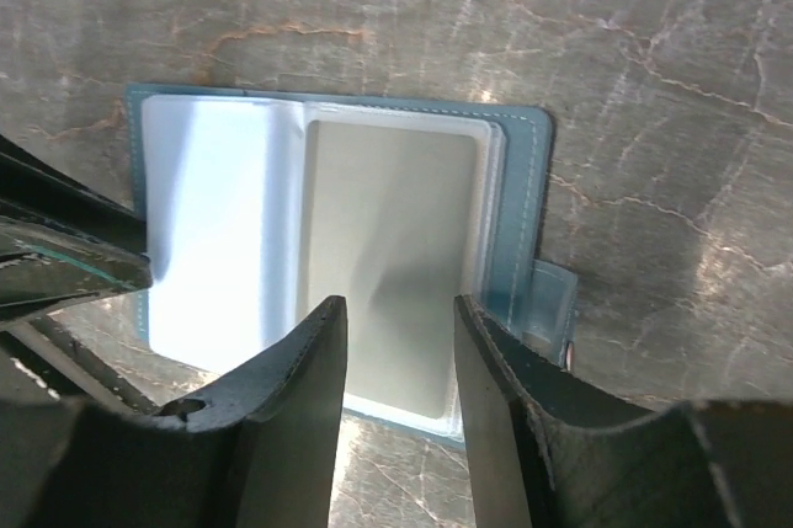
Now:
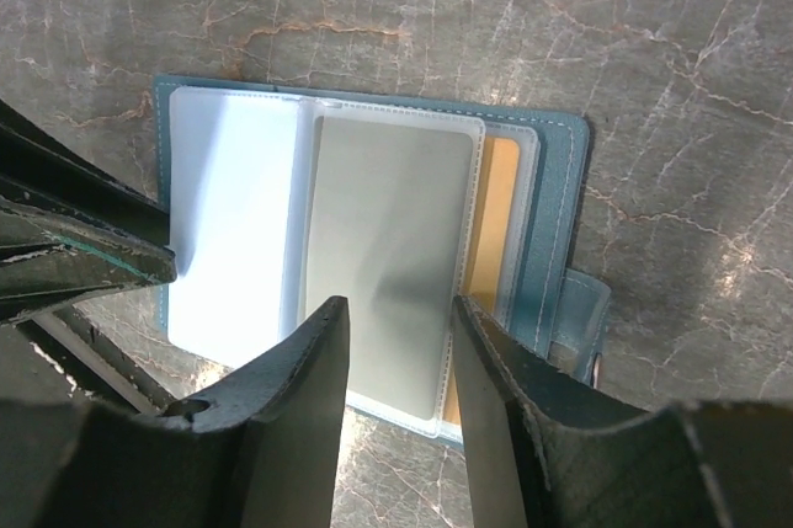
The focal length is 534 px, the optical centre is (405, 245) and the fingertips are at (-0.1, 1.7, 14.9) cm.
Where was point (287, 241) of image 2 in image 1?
[264, 245]
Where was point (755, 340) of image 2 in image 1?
[719, 317]
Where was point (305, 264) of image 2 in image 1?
[286, 267]
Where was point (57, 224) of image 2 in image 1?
[28, 233]
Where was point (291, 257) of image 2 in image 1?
[269, 261]
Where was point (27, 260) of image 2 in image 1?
out of view
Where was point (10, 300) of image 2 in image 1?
out of view
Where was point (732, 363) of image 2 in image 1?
[698, 341]
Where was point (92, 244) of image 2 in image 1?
[65, 252]
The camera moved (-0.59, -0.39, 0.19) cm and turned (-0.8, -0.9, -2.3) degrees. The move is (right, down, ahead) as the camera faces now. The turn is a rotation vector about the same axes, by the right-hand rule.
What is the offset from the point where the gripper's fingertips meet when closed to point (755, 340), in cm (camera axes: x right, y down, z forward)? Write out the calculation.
Match in image 1: (719, 317)
Lens distortion: small
Corrected for the turn = (719, 317) rotated by (0.8, 0.9, 2.3) degrees = (727, 323)
Parallax in x = 727 - 755 = -28 px
Pixels from centre = 727 - 405 = 322 px
Depth = (focal length × move right - pixels from centre × move ahead) / parallax = (534 × (-0.59) - 322 × 0.19) / (-28) = (-315.06 - 61.18) / (-28) = -376.24 / (-28) = 13.4 cm
Right of the camera = (x - centre x) × depth / focal length = (755 - 405) × 13.4 / 534 = 8.8 cm
Down from the camera = (y - centre y) × depth / focal length = (340 - 245) × 13.4 / 534 = 2.4 cm
From the fingertips = (right, down, depth) - fingertips = (8.8, 2.4, 13.4) - (-0.1, 1.7, 14.9) = (8.9, 0.7, -1.5) cm
Between the fingers? no
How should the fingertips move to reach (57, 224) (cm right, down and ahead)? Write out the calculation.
Match in image 1: (28, 233)
Lens distortion: small
Corrected for the turn = (28, 233) rotated by (0.8, 0.9, 2.3) degrees = (41, 211)
Parallax in x = 41 - 57 = -16 px
Pixels from centre = 41 - 405 = -364 px
Depth = (focal length × move right - pixels from centre × move ahead) / parallax = (534 × (-0.59) - (-364) × 0.19) / (-16) = (-315.06 - (-69.16)) / (-16) = -245.9 / (-16) = 15.4 cm
Right of the camera = (x - centre x) × depth / focal length = (57 - 405) × 15.4 / 534 = -10.0 cm
Down from the camera = (y - centre y) × depth / focal length = (224 - 245) × 15.4 / 534 = -0.6 cm
From the fingertips = (right, down, depth) - fingertips = (-10.0, -0.6, 15.4) - (-0.1, 1.7, 14.9) = (-9.9, -2.3, 0.5) cm
Between the fingers? no
